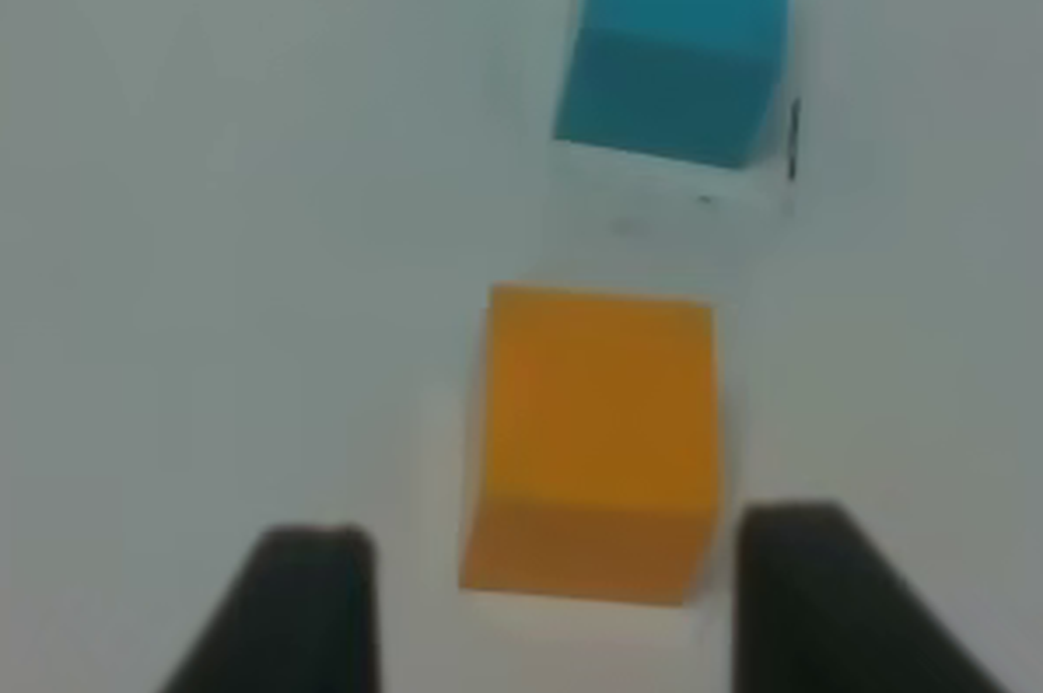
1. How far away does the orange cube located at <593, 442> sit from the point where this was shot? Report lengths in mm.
350
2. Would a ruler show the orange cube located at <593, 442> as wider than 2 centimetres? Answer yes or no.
yes
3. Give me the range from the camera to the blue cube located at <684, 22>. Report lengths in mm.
411
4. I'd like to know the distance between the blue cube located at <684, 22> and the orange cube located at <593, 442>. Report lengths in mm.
96
